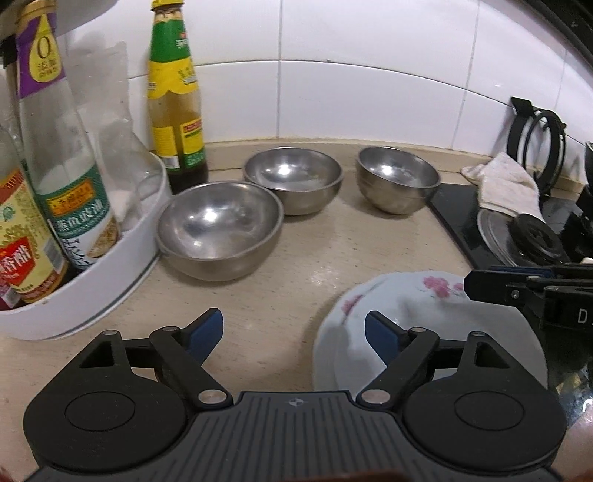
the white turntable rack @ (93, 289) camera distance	7.2 inches
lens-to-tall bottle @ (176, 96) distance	10.3 inches
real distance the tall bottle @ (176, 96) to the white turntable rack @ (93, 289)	8.9 inches
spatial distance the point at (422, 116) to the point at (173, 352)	19.1 inches
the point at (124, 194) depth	10.0 inches
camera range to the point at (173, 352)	3.2 inches
